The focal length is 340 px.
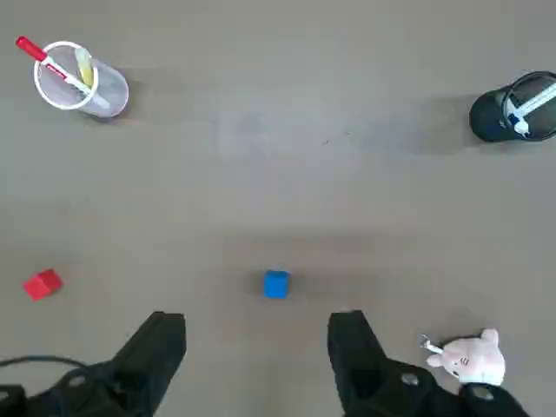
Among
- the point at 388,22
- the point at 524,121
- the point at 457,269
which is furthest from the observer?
the point at 457,269

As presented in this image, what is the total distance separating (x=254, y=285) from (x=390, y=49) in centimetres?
44.9

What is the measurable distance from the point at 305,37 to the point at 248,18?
9.5 centimetres

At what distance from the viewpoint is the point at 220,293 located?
0.59m

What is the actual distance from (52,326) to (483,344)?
750 millimetres

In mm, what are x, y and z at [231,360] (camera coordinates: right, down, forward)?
(-89, 269, 605)

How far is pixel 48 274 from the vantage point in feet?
1.91

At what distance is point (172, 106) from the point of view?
1.817 feet

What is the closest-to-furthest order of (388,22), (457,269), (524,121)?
(524,121), (388,22), (457,269)

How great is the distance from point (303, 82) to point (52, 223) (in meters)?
0.50

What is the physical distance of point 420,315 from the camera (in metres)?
0.58

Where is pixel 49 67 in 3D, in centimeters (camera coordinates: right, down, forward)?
(-31.0, -19.4, 44.5)

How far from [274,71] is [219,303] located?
40.4cm

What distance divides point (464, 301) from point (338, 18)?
0.52 metres

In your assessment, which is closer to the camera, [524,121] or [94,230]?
[524,121]

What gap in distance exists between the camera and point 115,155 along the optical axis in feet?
1.86

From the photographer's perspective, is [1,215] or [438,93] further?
[1,215]

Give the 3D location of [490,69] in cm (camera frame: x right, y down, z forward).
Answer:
(33.3, -22.8, 52.9)

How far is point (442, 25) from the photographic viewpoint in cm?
52.4

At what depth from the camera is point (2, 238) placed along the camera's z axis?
23.32 inches

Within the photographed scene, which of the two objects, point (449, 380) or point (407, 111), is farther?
point (449, 380)

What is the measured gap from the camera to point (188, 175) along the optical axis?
22.32 inches

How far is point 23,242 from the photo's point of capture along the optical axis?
1.942ft
